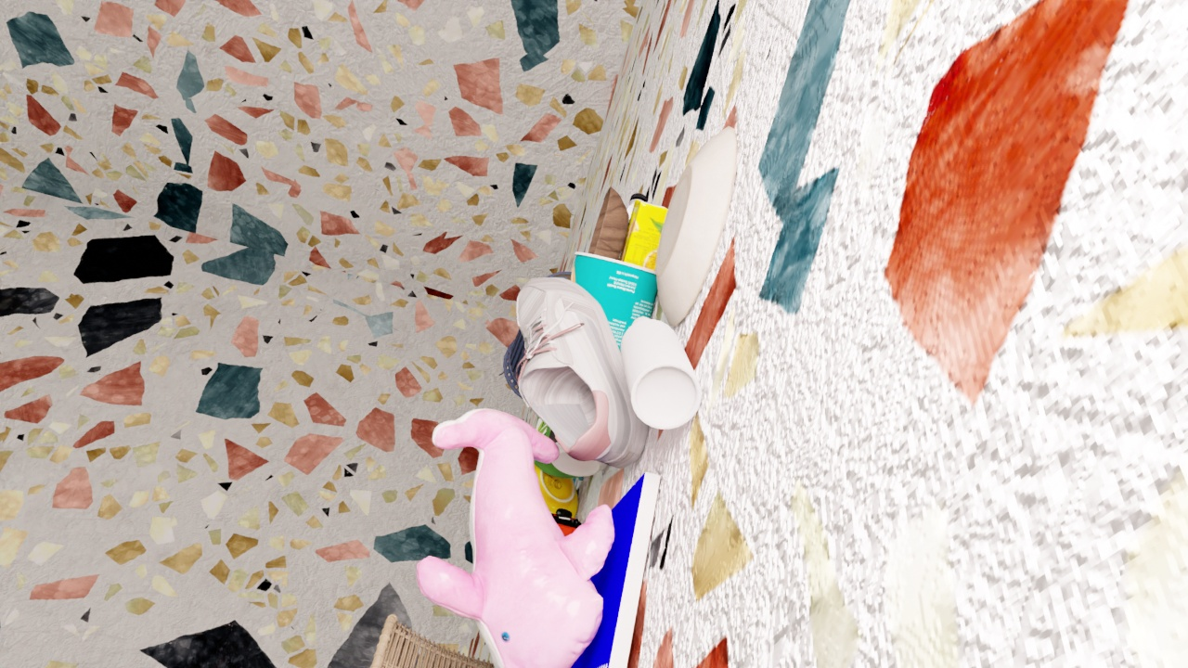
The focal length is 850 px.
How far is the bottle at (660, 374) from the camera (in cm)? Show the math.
Edges: (648, 317), (671, 429)
Actual size ≈ 9.6 cm
Apparent size = √((671 − 648)² + (429 − 317)²) = 114 px
Depth = focal length × actual size ÷ apparent size = 850 × 9.6 ÷ 114 = 71.6 cm
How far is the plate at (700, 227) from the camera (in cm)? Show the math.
Edges: (725, 127), (669, 325)
Actual size ≈ 19.0 cm
Apparent size = √((725 − 669)² + (325 − 127)²) = 206 px
Depth = focal length × actual size ÷ apparent size = 850 × 19.0 ÷ 206 = 78.4 cm
